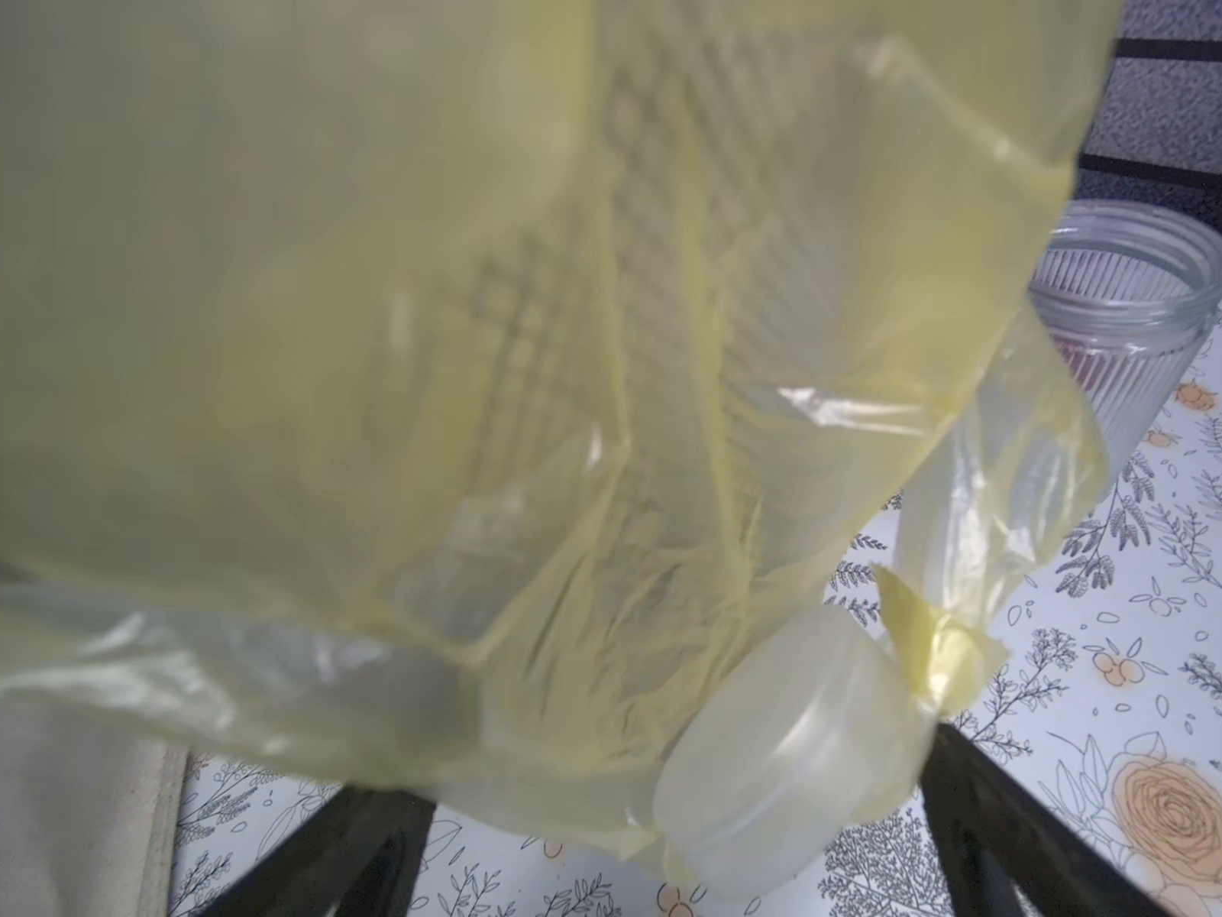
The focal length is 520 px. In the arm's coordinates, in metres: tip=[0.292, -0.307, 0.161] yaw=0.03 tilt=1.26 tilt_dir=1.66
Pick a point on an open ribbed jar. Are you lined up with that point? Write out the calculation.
Open ribbed jar: at (1120, 332)
Going straight down, the gripper lands at: (738, 882)
Offset right in the picture ≈ 0.155 m
Offset up in the picture ≈ 0.123 m
Picture right, in the arm's axes = (cos(yaw), sin(yaw)) = (cos(0.03), sin(0.03)) = (1.000, 0.030)
Picture up, in the arm's axes = (-sin(yaw), cos(yaw)) = (-0.030, 1.000)
Move = offset right × picture right + offset up × picture up = 0.155 × (1.000, 0.030) + 0.123 × (-0.030, 1.000) = (0.151, 0.128) m
Goal = tip + move = (0.292, -0.307) + (0.151, 0.128) = (0.443, -0.179) m
Distance to move = √(0.151² + 0.128²) = 0.198 m
Lined up (within 0.02 m)? 0.198 ≥ 0.02, so no
